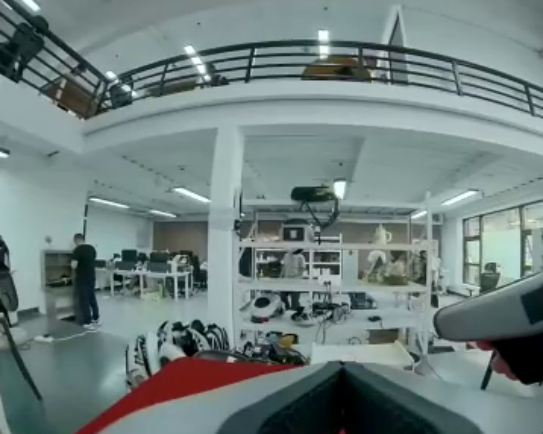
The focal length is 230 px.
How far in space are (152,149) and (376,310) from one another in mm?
3998

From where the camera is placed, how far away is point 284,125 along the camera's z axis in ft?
7.756

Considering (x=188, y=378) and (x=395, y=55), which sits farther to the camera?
(x=395, y=55)

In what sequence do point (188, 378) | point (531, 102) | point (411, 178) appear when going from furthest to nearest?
point (411, 178) → point (531, 102) → point (188, 378)

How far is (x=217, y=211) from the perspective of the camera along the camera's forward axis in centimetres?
237.5

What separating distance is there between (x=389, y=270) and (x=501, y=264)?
15.229ft

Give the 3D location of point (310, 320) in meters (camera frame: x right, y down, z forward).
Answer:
(0.335, 0.990, 2.026)

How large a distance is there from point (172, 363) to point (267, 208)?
237.5 centimetres

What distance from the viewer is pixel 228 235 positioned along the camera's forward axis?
231.2cm

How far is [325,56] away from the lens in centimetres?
263.8

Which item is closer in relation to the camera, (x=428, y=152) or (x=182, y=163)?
(x=428, y=152)

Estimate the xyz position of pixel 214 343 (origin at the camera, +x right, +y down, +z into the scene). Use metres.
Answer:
(-0.554, 1.095, 1.902)

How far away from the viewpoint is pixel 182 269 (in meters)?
6.377

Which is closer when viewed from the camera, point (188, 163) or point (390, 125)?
point (390, 125)

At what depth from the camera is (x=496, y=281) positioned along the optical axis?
9.651 feet

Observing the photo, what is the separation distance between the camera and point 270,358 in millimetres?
1911

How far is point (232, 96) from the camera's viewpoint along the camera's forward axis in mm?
2445

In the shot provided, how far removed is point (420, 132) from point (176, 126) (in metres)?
2.697

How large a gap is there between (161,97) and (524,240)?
7.120m

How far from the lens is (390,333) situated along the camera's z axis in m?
2.100

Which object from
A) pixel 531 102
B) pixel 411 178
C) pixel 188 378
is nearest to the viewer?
pixel 188 378

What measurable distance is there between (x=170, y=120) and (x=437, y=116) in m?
3.000

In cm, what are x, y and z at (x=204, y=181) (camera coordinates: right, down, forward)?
(-150.9, -79.8, 530.6)
